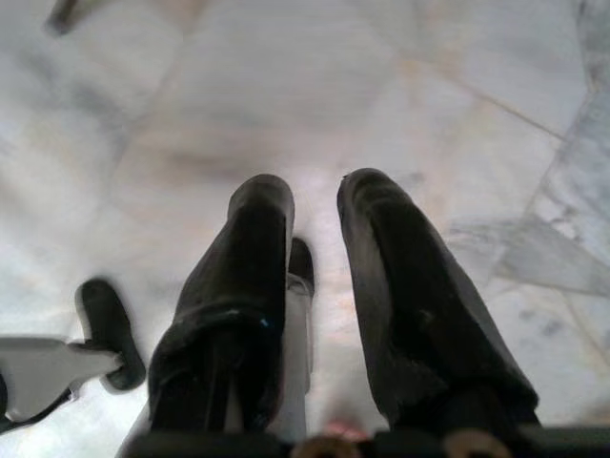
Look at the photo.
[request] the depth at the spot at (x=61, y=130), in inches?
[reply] 26.7 in
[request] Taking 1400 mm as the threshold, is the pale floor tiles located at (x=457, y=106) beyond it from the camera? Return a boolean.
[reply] false
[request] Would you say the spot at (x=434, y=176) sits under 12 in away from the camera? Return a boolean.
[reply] false
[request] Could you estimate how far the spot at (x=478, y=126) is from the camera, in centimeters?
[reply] 65.6 cm
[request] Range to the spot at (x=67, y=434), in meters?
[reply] 0.706 m
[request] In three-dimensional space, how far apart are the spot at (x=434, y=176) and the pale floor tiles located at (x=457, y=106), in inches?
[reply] 4.9 in
